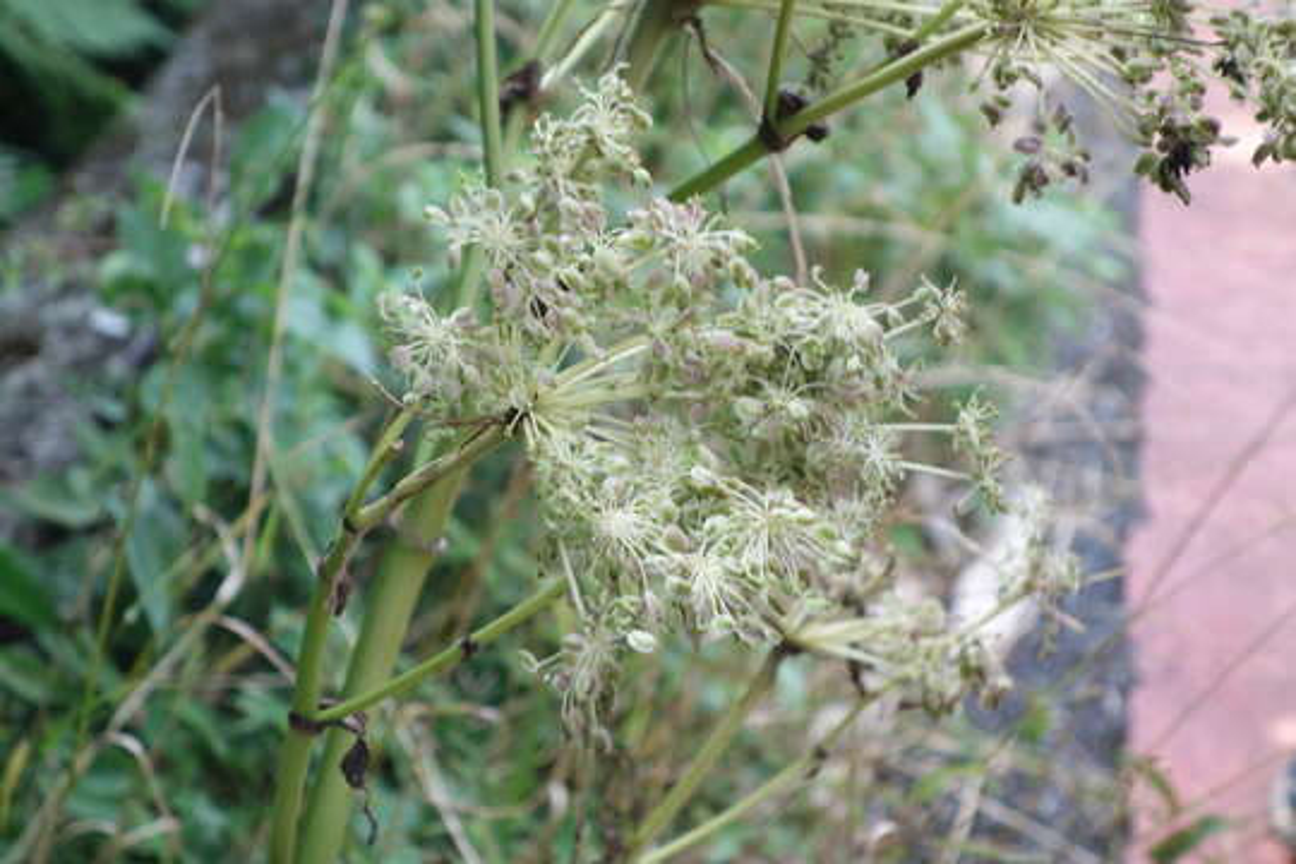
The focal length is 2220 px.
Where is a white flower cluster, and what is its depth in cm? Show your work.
Pixel: (692, 418)
Edge pixels: (486, 193), (946, 702)
Span in pixels = sqrt((946 - 486)^2 + (702 - 193)^2) = 686 px
Physical span ≈ 14.3 cm
Depth = focal length * physical span / span in pixels = 2220 * 14.3 / 686 = 46.3 cm
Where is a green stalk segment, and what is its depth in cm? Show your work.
Pixel: (829, 109)
Edge pixels: (670, 198), (990, 25)
Span in pixels = sqrt((990 - 670)^2 + (198 - 25)^2) = 364 px
Physical span ≈ 7.8 cm
Depth = focal length * physical span / span in pixels = 2220 * 7.8 / 364 = 47.6 cm
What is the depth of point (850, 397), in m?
0.464
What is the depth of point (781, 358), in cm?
46.9
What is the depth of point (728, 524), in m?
0.455
